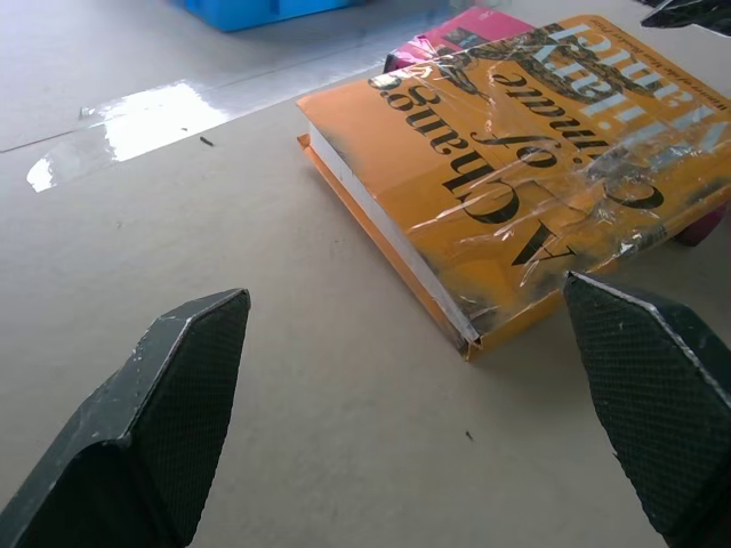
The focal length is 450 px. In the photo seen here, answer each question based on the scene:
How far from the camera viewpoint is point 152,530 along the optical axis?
0.06 metres

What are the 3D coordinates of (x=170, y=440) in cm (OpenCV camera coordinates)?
(-2.8, 2.4, 6.5)

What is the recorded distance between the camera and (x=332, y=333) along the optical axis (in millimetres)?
154

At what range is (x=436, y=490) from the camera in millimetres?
124

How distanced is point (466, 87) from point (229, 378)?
7.29 inches

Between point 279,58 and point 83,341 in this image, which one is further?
point 279,58

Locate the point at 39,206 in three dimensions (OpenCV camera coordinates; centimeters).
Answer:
(-12.6, -2.7, 17.1)

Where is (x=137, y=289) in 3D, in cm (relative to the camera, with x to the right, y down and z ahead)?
(-7.8, 0.5, 15.3)

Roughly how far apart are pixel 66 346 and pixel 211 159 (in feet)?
0.34

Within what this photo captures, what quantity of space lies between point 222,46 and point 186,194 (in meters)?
0.15

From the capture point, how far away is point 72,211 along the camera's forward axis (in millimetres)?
172

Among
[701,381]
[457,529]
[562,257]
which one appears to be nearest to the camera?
[701,381]

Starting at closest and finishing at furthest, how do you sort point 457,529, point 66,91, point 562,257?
1. point 457,529
2. point 562,257
3. point 66,91

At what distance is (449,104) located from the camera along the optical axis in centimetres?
20.7

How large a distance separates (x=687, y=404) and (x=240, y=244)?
0.15 metres

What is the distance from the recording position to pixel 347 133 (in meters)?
0.19

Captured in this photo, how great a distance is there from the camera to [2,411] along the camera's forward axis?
0.391 feet

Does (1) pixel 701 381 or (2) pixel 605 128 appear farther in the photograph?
(2) pixel 605 128

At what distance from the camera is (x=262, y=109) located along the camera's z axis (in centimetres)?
24.1

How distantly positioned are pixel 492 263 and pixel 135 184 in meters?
0.15

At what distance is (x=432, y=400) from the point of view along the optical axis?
143mm

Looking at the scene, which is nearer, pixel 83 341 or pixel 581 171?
pixel 83 341

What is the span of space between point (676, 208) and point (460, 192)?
91mm
